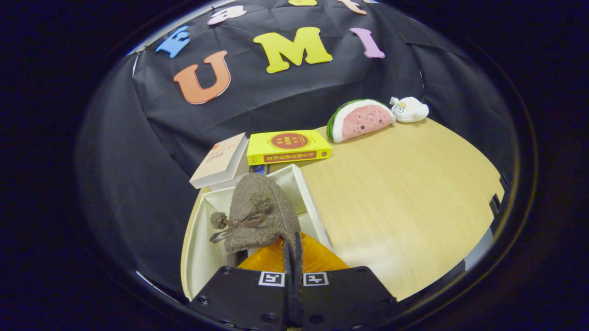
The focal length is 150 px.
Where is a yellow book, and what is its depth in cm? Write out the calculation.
Position in the image: (285, 146)
Opposite edges: (247, 150), (327, 142)
Apparent span = sqrt((327 - 247)^2 + (150 - 142)^2) = 80 px
Physical span: about 26.3 cm
Depth = focal length * physical span / apparent span = 150 * 26.3 / 80 = 49.3 cm
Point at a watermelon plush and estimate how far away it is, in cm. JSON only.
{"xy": [362, 115], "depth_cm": 47.4}
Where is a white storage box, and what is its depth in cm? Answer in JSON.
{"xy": [203, 259], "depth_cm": 14.6}
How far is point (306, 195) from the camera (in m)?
0.183
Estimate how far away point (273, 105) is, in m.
0.689
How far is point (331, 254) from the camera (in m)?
0.096
